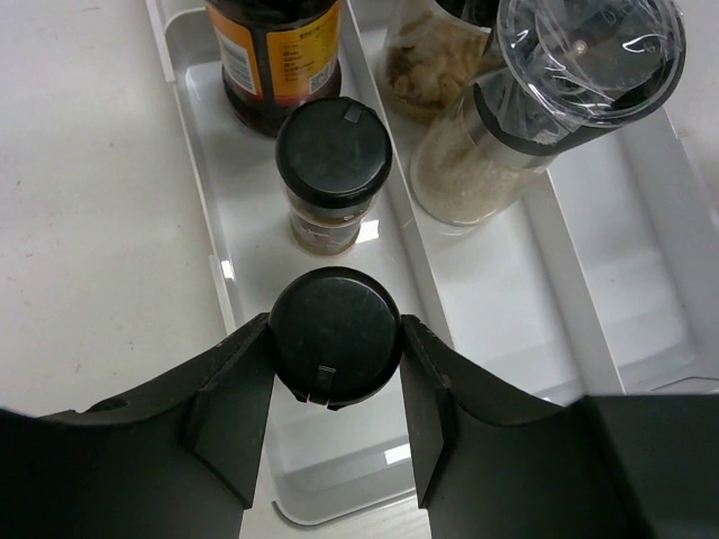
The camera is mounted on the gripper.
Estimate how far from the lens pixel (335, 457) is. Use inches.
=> About 9 inches.
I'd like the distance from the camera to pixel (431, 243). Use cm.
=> About 26 centimeters.
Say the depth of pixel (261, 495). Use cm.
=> About 23 centimeters.
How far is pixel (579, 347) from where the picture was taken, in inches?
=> About 10 inches.
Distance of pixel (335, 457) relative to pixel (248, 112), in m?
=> About 0.19 meters.
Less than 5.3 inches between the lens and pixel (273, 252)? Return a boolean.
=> False
